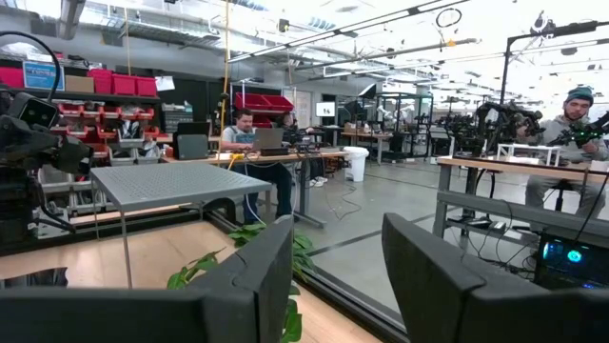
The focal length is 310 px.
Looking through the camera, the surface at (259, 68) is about 190.6 in away.
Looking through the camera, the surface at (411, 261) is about 3.2 in away.
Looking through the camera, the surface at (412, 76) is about 204.1 in away.
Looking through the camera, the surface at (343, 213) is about 135.3 in away.
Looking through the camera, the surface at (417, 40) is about 184.4 in away.
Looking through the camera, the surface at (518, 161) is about 80.8 in away.
